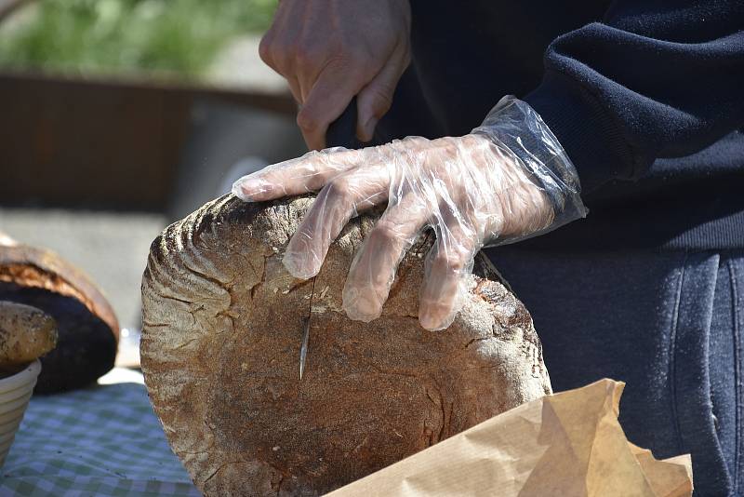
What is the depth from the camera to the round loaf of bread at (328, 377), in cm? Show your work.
Opposite edges: (140, 349), (542, 349)
True size across the view: about 28.0 cm
Size in the image = 542 - 140 = 402 px
Focal length: about 1950 px
Depth = focal length * true size / size in the image = 1950 * 28.0 / 402 = 135.8 cm
